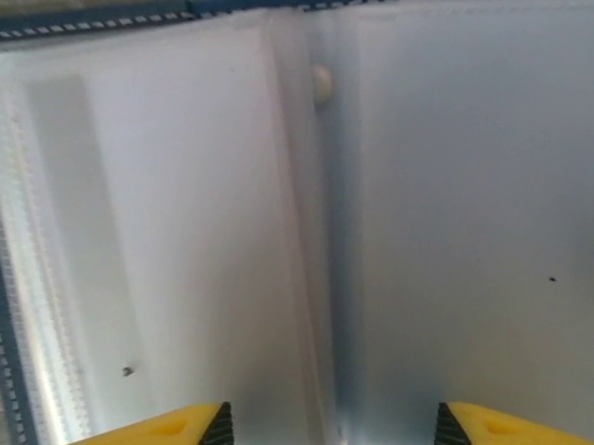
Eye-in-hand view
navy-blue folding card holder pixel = column 490, row 195
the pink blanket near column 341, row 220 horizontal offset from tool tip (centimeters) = Not in the image.
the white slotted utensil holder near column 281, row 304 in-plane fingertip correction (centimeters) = No white slotted utensil holder visible.
